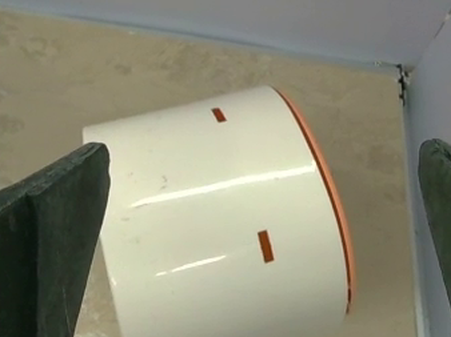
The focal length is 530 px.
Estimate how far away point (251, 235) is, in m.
0.370
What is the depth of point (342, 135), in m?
0.729
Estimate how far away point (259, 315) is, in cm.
37.4
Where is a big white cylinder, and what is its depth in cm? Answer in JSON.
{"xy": [226, 244], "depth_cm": 36.4}
